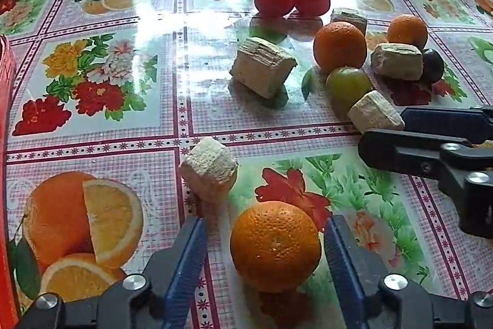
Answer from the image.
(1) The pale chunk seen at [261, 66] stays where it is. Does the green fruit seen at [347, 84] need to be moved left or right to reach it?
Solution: Left.
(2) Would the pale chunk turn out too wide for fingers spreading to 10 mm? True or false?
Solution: True.
